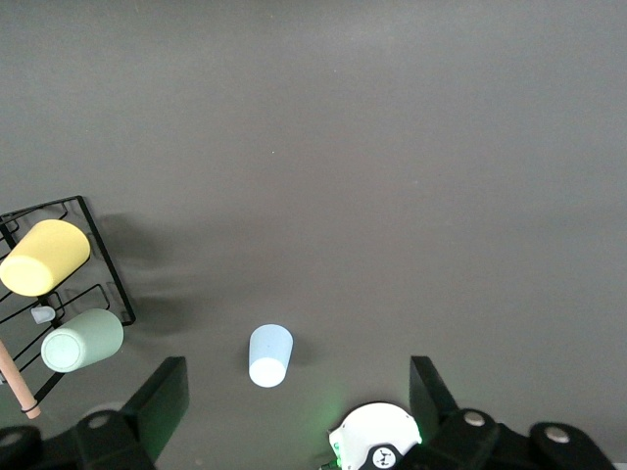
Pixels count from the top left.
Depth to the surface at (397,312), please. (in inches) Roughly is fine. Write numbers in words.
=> Twenty-six inches
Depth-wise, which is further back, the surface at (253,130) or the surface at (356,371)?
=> The surface at (356,371)
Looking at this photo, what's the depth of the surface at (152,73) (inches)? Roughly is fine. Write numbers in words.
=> Twenty inches
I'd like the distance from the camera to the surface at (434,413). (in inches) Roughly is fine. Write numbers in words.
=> Five inches
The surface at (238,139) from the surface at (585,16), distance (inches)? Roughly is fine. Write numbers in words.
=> Twenty inches
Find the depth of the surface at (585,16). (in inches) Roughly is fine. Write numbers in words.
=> Twenty inches
